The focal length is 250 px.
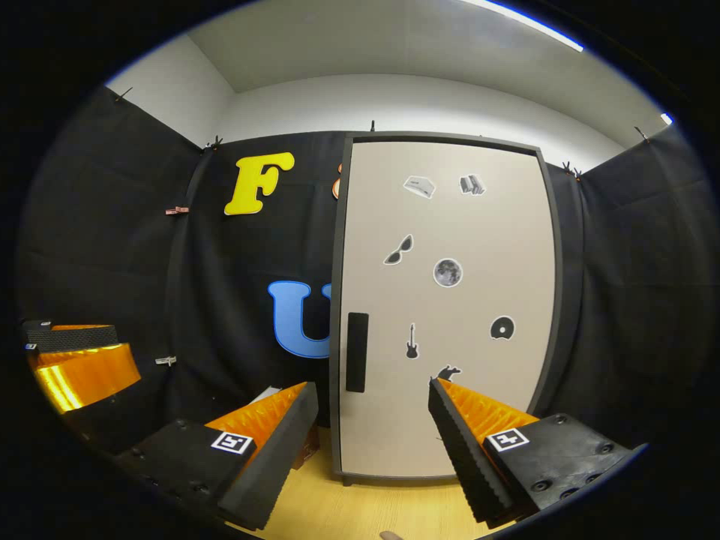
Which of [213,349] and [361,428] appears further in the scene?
[213,349]

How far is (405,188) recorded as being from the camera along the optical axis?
37.7cm

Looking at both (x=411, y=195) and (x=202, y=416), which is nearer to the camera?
(x=411, y=195)

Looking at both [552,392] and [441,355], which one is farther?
[552,392]

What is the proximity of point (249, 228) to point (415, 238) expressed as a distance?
746 millimetres

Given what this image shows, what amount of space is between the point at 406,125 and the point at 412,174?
0.889 metres

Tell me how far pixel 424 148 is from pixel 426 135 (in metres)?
0.046

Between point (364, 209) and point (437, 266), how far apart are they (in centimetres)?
15.8

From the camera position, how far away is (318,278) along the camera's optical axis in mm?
844

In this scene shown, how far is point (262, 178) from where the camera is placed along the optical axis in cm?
90.0

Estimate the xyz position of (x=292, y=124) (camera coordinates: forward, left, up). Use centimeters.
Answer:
(103.2, 36.5, 87.8)

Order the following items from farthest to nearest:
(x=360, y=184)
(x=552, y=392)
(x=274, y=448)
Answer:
(x=552, y=392) > (x=360, y=184) > (x=274, y=448)

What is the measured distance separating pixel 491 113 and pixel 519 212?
126.6 centimetres

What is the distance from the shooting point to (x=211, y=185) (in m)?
0.906

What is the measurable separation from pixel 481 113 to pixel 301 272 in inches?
55.15

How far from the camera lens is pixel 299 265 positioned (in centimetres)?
85.2

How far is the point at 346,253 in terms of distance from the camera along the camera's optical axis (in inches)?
15.14

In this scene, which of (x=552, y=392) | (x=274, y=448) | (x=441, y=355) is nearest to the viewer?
(x=274, y=448)

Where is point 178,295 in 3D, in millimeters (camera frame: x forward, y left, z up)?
(843, 811, -123)

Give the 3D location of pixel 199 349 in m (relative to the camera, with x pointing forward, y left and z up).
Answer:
(0.827, 0.707, -0.387)

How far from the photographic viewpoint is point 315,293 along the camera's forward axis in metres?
0.840

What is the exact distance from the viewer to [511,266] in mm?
329

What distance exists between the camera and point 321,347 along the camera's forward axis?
823mm
